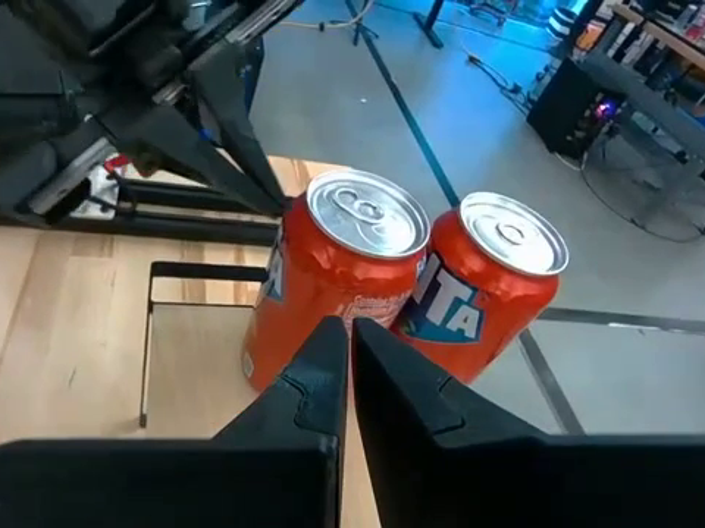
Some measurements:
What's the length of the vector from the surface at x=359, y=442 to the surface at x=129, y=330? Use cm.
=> 26.0 centimeters
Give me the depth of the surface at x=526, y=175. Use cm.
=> 290.6 centimeters
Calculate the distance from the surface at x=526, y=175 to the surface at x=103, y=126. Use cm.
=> 296.3 centimeters
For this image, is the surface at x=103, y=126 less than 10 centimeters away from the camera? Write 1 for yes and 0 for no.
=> 0
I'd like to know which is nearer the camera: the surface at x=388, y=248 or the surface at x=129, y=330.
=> the surface at x=388, y=248
